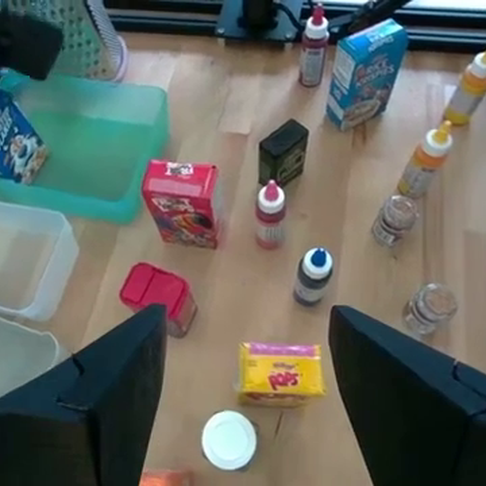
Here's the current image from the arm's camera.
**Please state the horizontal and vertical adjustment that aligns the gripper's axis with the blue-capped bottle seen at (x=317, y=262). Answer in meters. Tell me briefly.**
Shift 0.095m right and 0.101m down.

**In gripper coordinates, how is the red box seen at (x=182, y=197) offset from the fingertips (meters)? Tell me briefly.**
It's 0.036m left, 0.050m down and 0.345m forward.

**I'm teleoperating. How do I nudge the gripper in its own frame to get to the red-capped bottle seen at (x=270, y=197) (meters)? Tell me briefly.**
The gripper should go 0.055m right, 0.052m down and 0.350m forward.

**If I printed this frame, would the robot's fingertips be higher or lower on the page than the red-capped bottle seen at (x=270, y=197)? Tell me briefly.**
In the frame, the robot's fingertips appear lower than the red-capped bottle seen at (x=270, y=197).

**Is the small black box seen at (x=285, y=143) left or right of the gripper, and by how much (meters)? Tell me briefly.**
It's 0.080m right.

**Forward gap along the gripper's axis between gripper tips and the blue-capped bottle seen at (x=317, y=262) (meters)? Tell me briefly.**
Close to 0.293m.

